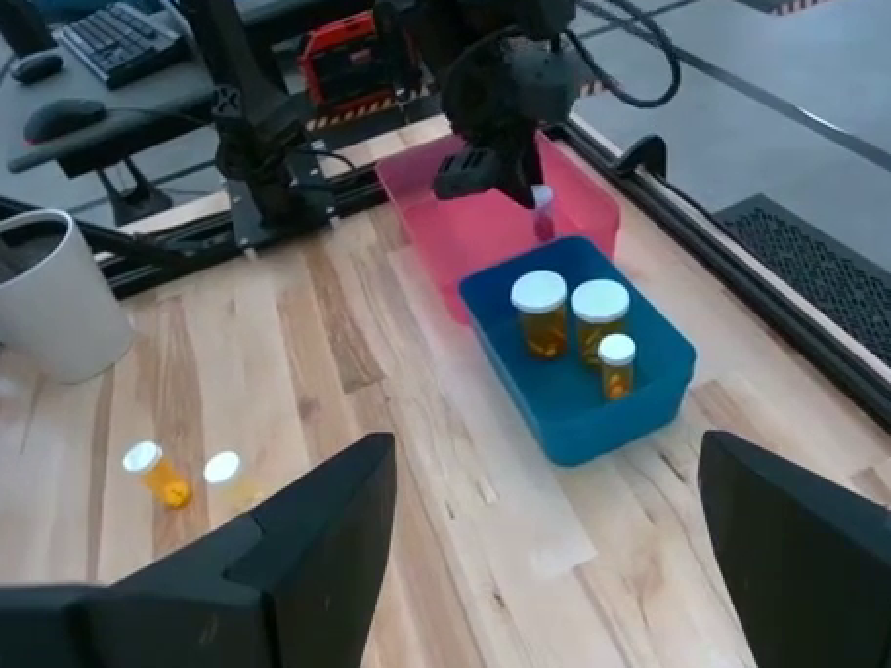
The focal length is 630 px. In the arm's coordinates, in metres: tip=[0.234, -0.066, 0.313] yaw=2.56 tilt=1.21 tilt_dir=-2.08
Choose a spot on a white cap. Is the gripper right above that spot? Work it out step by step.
White cap: at (540, 290)
Going straight down, the gripper lands: below the image
Error right in the image ~ -0.004 m
Error up in the image ~ 0.359 m
Image right, in the arm's axes = (cos(yaw), sin(yaw)) = (cos(2.56), sin(2.56)) = (-0.836, 0.549)
Image up, in the arm's axes = (-sin(yaw), cos(yaw)) = (-0.549, -0.836)
Move = error right * image right + error up * image up = -0.004 * (-0.836, 0.549) + 0.359 * (-0.549, -0.836) = (-0.194, -0.302) m
Target = tip + move = (0.234, -0.066) + (-0.194, -0.302) = (0.040, -0.368) m
Length of the move = sqrt((-0.194)**2 + (-0.302)**2) = 0.359 m
Lined up (within 0.02 m)? 0.359 >= 0.02, so no
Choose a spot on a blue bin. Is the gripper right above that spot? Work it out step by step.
Blue bin: at (583, 424)
Going straight down, the gripper lands: below the image
Error right in the image ~ 0.015 m
Error up in the image ~ 0.228 m
Image right, in the arm's axes = (cos(yaw), sin(yaw)) = (cos(2.56), sin(2.56)) = (-0.836, 0.549)
Image up, in the arm's axes = (-sin(yaw), cos(yaw)) = (-0.549, -0.836)
Move = error right * image right + error up * image up = 0.015 * (-0.836, 0.549) + 0.228 * (-0.549, -0.836) = (-0.138, -0.182) m
Target = tip + move = (0.234, -0.066) + (-0.138, -0.182) = (0.096, -0.248) m
Length of the move = sqrt((-0.138)**2 + (-0.182)**2) = 0.228 m
Lined up (within 0.02 m)? 0.228 >= 0.02, so no
